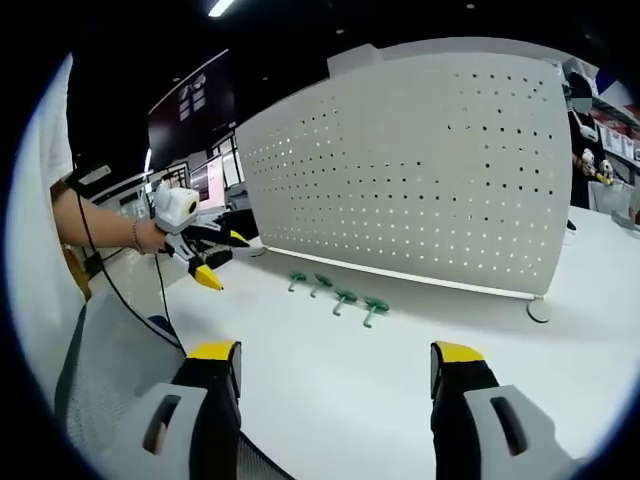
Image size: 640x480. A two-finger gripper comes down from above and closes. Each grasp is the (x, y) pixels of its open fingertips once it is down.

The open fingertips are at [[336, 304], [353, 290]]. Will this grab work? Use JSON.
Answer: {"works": true}

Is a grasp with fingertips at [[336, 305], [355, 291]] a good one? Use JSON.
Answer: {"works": true}

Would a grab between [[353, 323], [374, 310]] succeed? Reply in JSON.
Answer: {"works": false, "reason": "misses"}

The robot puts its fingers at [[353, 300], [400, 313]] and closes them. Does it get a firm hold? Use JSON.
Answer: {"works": false, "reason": "blocked"}

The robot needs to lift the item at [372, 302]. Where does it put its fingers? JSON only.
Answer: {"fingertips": [[357, 306], [383, 299]]}

